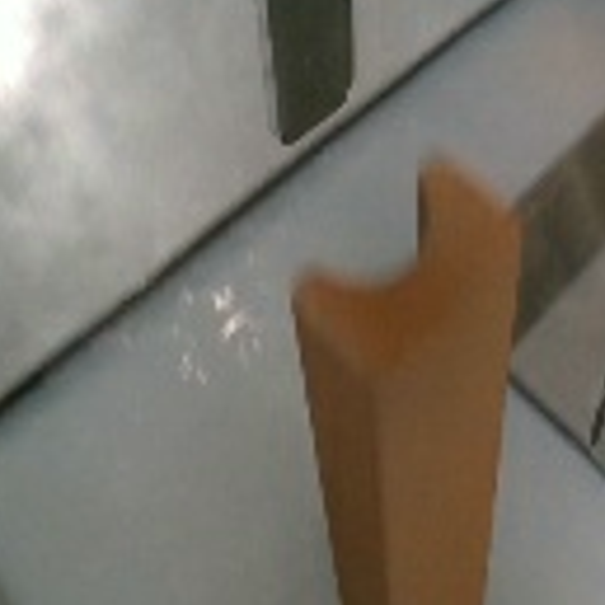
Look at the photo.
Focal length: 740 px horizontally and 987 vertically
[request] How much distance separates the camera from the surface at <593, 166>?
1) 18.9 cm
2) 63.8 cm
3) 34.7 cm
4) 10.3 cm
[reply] 3
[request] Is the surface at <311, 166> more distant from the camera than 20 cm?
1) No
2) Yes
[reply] 2
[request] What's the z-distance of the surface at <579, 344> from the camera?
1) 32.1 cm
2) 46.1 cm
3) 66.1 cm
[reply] 1
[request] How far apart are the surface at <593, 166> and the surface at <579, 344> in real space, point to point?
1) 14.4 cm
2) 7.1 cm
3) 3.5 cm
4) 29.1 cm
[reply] 2
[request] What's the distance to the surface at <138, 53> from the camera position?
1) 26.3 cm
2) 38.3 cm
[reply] 2
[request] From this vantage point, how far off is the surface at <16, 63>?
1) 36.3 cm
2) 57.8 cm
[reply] 1
